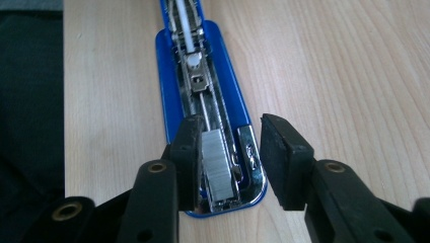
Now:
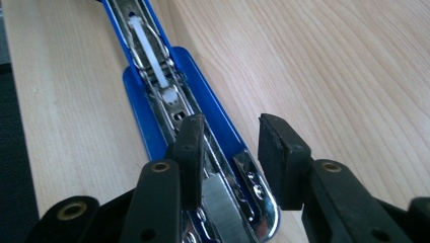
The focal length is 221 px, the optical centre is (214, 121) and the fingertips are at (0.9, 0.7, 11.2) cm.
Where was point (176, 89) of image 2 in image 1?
[200, 56]
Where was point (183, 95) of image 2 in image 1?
[205, 63]
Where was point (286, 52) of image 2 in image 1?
[311, 46]
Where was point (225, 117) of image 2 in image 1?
[239, 94]
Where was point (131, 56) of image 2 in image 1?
[168, 20]
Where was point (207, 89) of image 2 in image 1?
[228, 65]
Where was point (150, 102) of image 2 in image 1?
[175, 64]
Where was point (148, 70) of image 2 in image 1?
[180, 35]
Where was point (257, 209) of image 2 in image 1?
[247, 176]
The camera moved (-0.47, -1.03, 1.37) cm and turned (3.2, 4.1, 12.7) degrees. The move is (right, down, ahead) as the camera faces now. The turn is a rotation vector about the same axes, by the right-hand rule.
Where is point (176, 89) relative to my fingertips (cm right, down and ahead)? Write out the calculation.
In image 1: (200, 56)
Lens distortion: small
Without the rotation = (200, 56) rotated by (-3.2, -4.1, -12.7) degrees = (172, 75)
Parallax in y = 75 − 89 = -14 px
Pixels from centre = 75 − 121 = -46 px
Depth = (focal length × move down − pixels from centre × move ahead) / parallax = (221 × (-1.03) − (-46) × 1.37) / (-14) = (-227.63 − (-63.02)) / (-14) = -164.61 / (-14) = 11.8 cm
Right of the camera = (x − centre x) × depth / focal length = (176 − 214) × 11.8 / 221 = -2.0 cm
Down from the camera = (y − centre y) × depth / focal length = (89 − 121) × 11.8 / 221 = -1.7 cm
Offset = (right, down, depth) − fingertips = (-2.0, -1.7, 11.8) − (0.9, 0.7, 11.2) = (-2.9, -2.4, 0.6) cm
Between the fingers? no
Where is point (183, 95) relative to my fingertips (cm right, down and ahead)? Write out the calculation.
In image 1: (205, 63)
Lens distortion: small
Without the rotation = (205, 63) rotated by (-3.2, -4.1, -12.7) degrees = (178, 81)
Parallax in y = 81 − 95 = -14 px
Pixels from centre = 81 − 121 = -40 px
Depth = (focal length × move down − pixels from centre × move ahead) / parallax = (221 × (-1.03) − (-40) × 1.37) / (-14) = (-227.63 − (-54.8)) / (-14) = -172.83 / (-14) = 12.3 cm
Right of the camera = (x − centre x) × depth / focal length = (183 − 214) × 12.3 / 221 = -1.7 cm
Down from the camera = (y − centre y) × depth / focal length = (95 − 121) × 12.3 / 221 = -1.4 cm
Offset = (right, down, depth) − fingertips = (-1.7, -1.4, 12.3) − (0.9, 0.7, 11.2) = (-2.6, -2.1, 1.1) cm
Between the fingers? no
